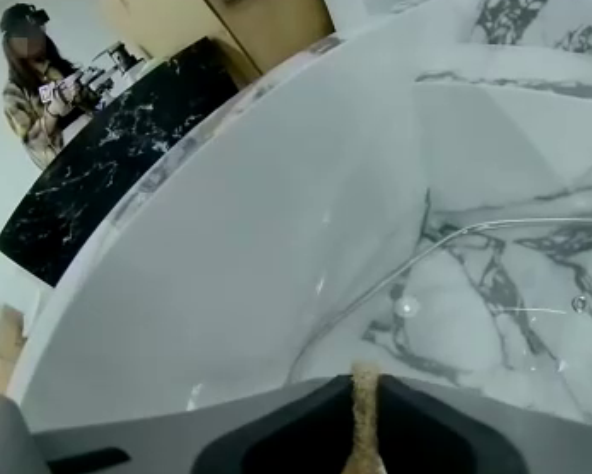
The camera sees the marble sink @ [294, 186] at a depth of 10.1 cm.
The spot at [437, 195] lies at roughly 18.8 cm from the camera.
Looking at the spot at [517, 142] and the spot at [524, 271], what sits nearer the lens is the spot at [517, 142].
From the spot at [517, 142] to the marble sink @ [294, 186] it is 12.8 cm.
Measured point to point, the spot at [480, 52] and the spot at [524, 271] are 16.8 cm apart.
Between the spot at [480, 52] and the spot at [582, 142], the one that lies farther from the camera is the spot at [480, 52].
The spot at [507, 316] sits 13.4 cm from the camera.
